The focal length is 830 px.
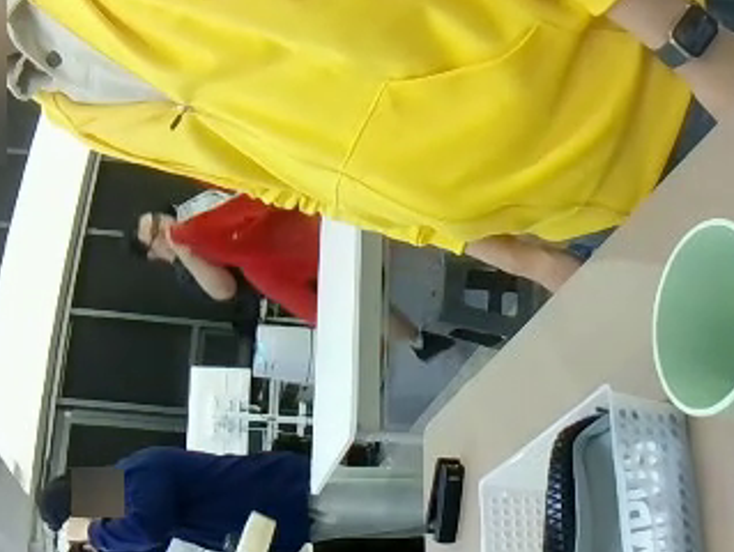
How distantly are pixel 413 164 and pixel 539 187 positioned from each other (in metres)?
0.120

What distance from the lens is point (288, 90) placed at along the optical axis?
721 mm

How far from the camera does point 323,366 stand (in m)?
2.396

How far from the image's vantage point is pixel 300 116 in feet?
2.401

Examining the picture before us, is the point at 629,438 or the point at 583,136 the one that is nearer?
the point at 629,438

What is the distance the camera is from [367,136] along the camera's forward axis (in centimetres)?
73.9

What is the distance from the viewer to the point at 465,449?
1.108m

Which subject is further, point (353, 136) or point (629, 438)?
point (353, 136)

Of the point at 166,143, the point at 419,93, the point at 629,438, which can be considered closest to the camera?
the point at 629,438

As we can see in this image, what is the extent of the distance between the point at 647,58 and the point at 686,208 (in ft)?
0.555

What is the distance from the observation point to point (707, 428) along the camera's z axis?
0.576m

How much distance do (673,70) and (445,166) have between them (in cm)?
23.4

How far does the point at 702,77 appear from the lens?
662mm

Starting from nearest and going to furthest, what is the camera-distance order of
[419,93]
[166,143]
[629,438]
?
[629,438], [419,93], [166,143]

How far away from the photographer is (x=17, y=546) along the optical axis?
5052 mm

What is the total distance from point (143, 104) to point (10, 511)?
4.939m

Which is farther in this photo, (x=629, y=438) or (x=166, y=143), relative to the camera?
(x=166, y=143)

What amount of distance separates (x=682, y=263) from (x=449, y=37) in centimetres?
38.2

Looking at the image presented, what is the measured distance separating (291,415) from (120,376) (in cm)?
160.2

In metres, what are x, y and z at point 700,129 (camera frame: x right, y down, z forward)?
(0.323, -0.151, 0.770)

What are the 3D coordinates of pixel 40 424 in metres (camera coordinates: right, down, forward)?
(-2.192, 0.921, 5.226)

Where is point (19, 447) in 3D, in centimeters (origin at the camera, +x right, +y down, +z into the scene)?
(-233.2, 106.4, 516.3)

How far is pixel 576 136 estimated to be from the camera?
2.418 feet
